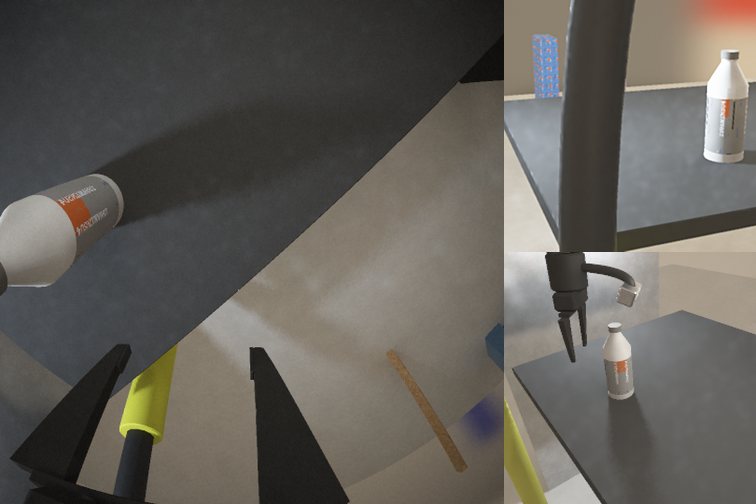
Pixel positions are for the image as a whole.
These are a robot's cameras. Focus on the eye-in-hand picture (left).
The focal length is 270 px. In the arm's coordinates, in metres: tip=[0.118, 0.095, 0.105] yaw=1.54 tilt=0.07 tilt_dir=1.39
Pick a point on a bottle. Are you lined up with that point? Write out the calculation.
Bottle: at (44, 236)
Going straight down, the gripper lands at: (205, 235)
Offset right in the image ≈ -0.098 m
Offset up in the image ≈ 0.056 m
Image right, in the arm's axes = (cos(yaw), sin(yaw)) = (cos(1.54), sin(1.54)) = (0.031, 1.000)
Image up, in the arm's axes = (-sin(yaw), cos(yaw)) = (-1.000, 0.031)
Move = offset right × image right + offset up × image up = -0.098 × (0.031, 1.000) + 0.056 × (-1.000, 0.031) = (-0.059, -0.096) m
New position = tip + move = (0.118, 0.095) + (-0.059, -0.096) = (0.059, -0.001) m
Distance to move = √((-0.059)² + (-0.096)²) = 0.113 m
Lined up (within 0.02 m)? 0.113 ≥ 0.02, so no
